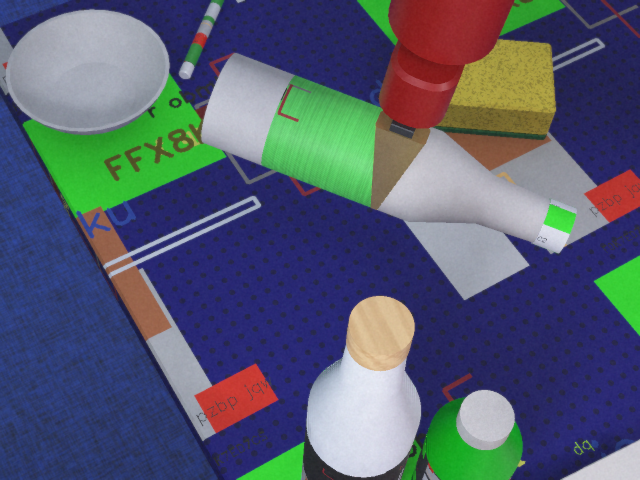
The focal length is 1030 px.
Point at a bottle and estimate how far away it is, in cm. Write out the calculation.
Position in the image: (365, 400)
Edges: (313, 385), (417, 394)
Size in pixels = sqrt((417 - 313)^2 + (394 - 385)^2) = 104 px
Real size ≈ 5.4 cm
Depth = focal length * real size / size in pixels = 1030 * 5.4 / 104 = 53.5 cm
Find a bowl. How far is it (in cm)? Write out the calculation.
Position in the image: (87, 71)
Edges: (6, 72), (168, 72)
Size in pixels = 168 - 6 = 162 px
Real size ≈ 12.4 cm
Depth = focal length * real size / size in pixels = 1030 * 12.4 / 162 = 78.8 cm
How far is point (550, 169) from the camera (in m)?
0.807
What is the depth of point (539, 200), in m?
0.625
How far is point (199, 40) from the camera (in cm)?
84.9
